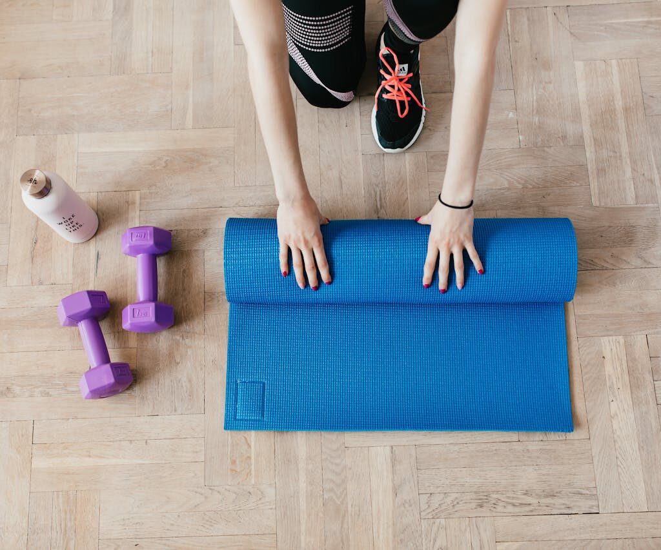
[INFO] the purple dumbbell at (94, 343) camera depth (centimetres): 136
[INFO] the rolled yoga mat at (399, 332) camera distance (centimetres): 137
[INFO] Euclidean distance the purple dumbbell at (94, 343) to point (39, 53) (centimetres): 62
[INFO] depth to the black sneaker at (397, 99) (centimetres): 142
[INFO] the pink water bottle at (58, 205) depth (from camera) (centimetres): 133
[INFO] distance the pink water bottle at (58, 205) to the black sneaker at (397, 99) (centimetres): 63
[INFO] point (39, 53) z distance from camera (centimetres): 155
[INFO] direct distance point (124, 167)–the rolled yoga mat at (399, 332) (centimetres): 61
